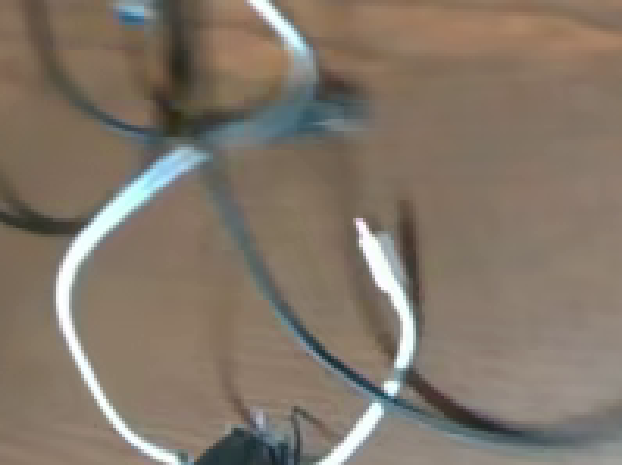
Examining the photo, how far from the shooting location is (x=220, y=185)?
38.8cm

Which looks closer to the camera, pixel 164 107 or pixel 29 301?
pixel 164 107

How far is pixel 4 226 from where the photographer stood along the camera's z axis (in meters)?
0.465

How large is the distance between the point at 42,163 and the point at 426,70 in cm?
19.1

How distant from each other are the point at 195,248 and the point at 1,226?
0.114 m

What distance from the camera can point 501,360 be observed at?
1.000ft

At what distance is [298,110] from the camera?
36.8cm

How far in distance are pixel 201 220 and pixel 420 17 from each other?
114 mm

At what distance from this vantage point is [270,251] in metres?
0.369

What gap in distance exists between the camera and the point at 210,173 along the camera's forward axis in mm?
392

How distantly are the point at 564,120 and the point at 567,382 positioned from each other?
0.078 metres

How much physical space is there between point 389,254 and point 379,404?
48 millimetres

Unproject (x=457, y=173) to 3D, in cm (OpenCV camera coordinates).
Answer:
(4.8, -1.9, 32.2)

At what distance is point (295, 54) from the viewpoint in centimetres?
37.2

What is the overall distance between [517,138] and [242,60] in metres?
0.123

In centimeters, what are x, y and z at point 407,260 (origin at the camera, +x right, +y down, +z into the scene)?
(3.3, 0.9, 33.1)

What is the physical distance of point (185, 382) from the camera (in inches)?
15.26

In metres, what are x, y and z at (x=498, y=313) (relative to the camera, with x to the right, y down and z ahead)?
(0.058, 0.025, 0.307)

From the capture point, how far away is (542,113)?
0.304 meters
